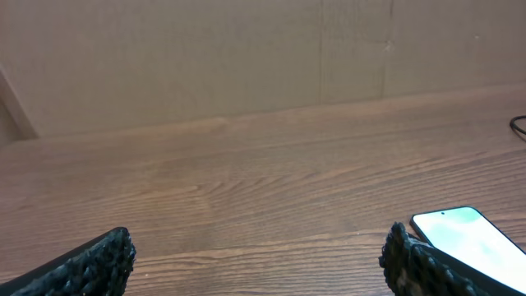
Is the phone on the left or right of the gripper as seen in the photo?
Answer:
right
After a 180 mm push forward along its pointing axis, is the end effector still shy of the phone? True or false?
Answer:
false
